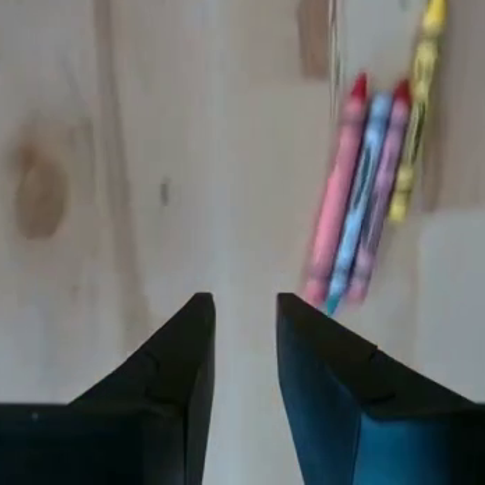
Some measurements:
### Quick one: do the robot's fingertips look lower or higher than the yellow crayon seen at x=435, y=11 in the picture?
The robot's fingertips are lower in the picture.

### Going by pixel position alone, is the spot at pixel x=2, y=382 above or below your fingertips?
The spot at pixel x=2, y=382 appears below the fingertips in the frame.

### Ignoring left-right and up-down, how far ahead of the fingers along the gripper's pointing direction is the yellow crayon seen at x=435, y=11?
It's 10.1 cm.

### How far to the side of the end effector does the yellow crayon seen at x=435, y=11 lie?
Best guess: 8.0 cm to the right.

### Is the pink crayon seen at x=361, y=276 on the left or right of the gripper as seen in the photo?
For the pink crayon seen at x=361, y=276, it's right.

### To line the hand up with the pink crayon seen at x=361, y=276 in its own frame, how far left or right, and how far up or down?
It's 5.4 cm to the right and 2.5 cm down.

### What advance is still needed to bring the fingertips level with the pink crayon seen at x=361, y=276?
About 7.6 cm along the axis.

